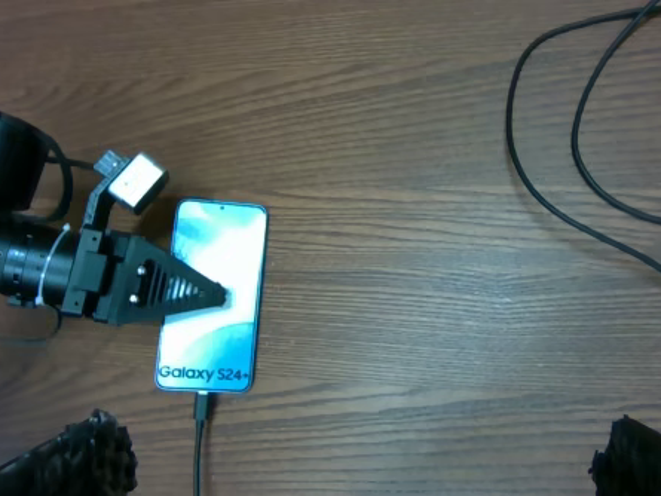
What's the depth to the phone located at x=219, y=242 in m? 0.415
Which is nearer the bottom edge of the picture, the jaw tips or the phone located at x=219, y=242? the jaw tips
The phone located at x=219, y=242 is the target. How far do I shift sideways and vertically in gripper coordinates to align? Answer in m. left 0.136, down 0.084
